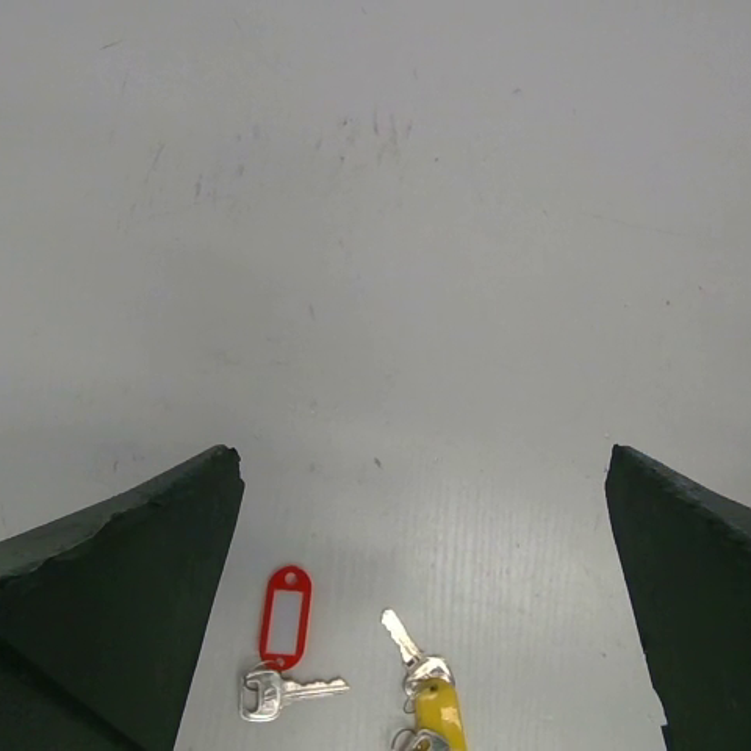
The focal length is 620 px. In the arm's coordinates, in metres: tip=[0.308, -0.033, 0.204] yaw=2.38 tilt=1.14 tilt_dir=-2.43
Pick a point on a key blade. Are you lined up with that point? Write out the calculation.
Key blade: at (412, 653)
Where the gripper would land if it went straight down: (354, 499)
Error right in the picture ≈ 0.034 m
Error up in the picture ≈ -0.077 m
Picture right, in the arm's axes = (cos(yaw), sin(yaw)) = (cos(2.38), sin(2.38)) = (-0.724, 0.690)
Picture up, in the arm's axes = (-sin(yaw), cos(yaw)) = (-0.690, -0.724)
Move = error right × picture right + error up × picture up = 0.034 × (-0.724, 0.690) + (-0.077) × (-0.690, -0.724) = (0.029, 0.079) m
Goal = tip + move = (0.308, -0.033) + (0.029, 0.079) = (0.337, 0.046) m
Distance to move = √(0.029² + 0.079²) = 0.084 m
Lined up (within 0.02 m)? 0.084 ≥ 0.02, so no
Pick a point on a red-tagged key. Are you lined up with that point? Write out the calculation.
Red-tagged key: at (290, 585)
Where the gripper would land if it went straight down: (354, 499)
Error right in the picture ≈ -0.030 m
Error up in the picture ≈ -0.044 m
Picture right, in the arm's axes = (cos(yaw), sin(yaw)) = (cos(2.38), sin(2.38)) = (-0.724, 0.690)
Picture up, in the arm's axes = (-sin(yaw), cos(yaw)) = (-0.690, -0.724)
Move = error right × picture right + error up × picture up = -0.030 × (-0.724, 0.690) + (-0.044) × (-0.690, -0.724) = (0.052, 0.011) m
Goal = tip + move = (0.308, -0.033) + (0.052, 0.011) = (0.360, -0.022) m
Distance to move = √(0.052² + 0.011²) = 0.053 m
Lined up (within 0.02 m)? 0.053 ≥ 0.02, so no
